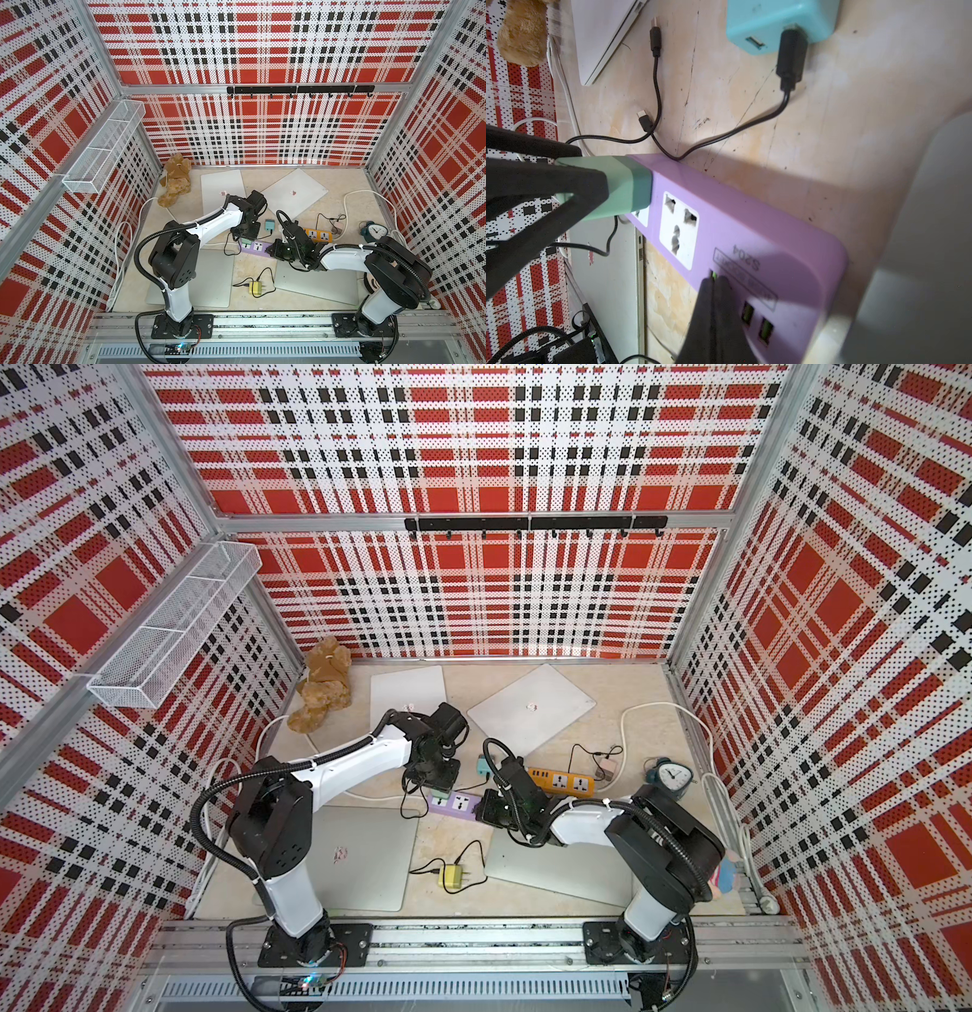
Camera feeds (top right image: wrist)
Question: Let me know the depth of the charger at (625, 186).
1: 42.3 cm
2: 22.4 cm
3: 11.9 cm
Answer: 3

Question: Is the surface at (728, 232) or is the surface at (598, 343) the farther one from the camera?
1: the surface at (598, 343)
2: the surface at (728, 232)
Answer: 1

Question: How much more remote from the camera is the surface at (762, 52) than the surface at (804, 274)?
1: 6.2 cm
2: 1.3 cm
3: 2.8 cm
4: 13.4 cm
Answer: 3

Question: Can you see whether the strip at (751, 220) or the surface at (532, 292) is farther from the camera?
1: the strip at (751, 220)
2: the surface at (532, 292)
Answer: 2

